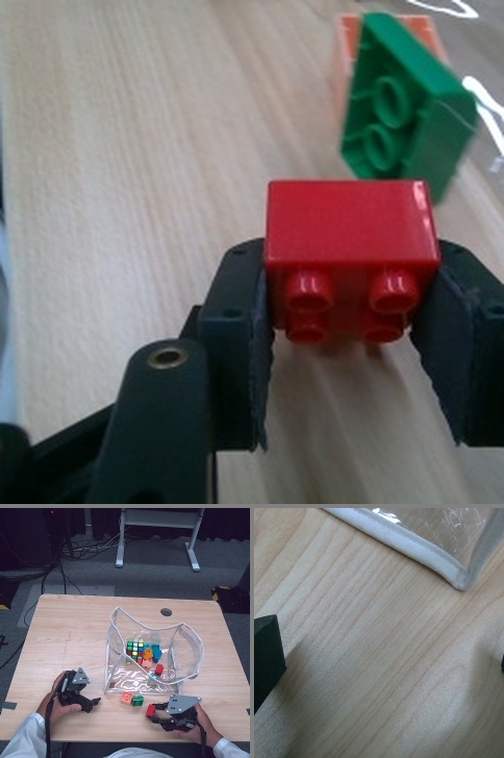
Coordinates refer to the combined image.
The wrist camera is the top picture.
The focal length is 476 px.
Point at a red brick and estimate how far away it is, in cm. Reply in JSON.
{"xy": [349, 253], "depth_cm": 7.9}
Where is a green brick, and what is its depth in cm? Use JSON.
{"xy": [402, 103], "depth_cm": 11.3}
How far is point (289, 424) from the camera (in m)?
0.109
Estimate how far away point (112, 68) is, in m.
0.171
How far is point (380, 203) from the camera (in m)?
0.086
